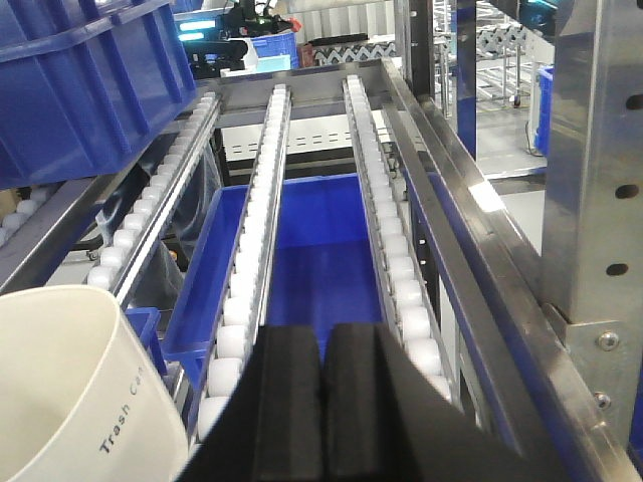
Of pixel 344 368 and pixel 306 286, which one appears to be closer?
pixel 344 368

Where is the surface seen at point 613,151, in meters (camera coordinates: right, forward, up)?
(0.157, 0.272, 0.040)

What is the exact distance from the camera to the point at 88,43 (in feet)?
1.911

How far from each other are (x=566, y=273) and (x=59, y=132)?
56.8 centimetres

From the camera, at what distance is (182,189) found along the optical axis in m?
0.714

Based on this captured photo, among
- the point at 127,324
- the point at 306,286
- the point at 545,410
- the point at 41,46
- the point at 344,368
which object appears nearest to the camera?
the point at 344,368

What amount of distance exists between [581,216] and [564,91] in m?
0.071

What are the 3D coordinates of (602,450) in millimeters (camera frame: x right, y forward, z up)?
(145, 261, -117)

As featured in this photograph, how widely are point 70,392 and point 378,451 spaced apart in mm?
315

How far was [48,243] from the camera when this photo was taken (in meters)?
0.533

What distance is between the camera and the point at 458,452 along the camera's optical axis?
71mm

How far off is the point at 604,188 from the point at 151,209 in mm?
501

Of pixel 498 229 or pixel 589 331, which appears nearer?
pixel 589 331

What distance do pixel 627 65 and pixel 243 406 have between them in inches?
10.30

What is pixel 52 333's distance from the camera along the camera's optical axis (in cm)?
30.9

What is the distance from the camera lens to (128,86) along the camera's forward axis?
0.653 metres

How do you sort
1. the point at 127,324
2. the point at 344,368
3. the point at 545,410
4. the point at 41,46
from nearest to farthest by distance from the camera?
the point at 344,368
the point at 127,324
the point at 545,410
the point at 41,46

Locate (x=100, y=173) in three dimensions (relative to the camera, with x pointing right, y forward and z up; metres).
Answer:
(-0.278, 0.638, 0.065)

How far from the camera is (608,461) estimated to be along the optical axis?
25.6cm

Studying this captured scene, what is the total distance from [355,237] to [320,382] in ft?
3.225

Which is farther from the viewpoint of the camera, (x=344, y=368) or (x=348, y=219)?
(x=348, y=219)

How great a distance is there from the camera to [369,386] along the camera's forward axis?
3.66 inches

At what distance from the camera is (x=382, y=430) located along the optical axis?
0.275 feet
